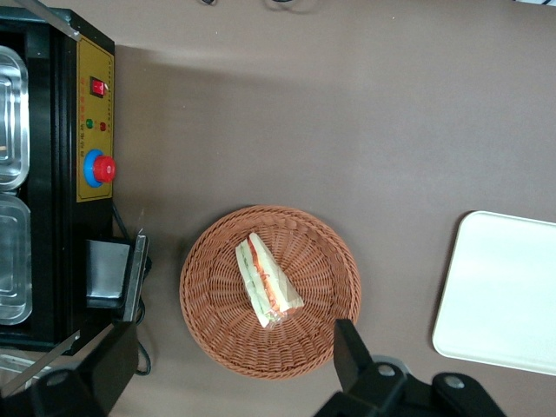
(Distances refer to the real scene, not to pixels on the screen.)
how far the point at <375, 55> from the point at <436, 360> 0.54 metres
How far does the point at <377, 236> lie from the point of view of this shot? 0.58 metres
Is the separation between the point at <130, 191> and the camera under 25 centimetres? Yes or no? no
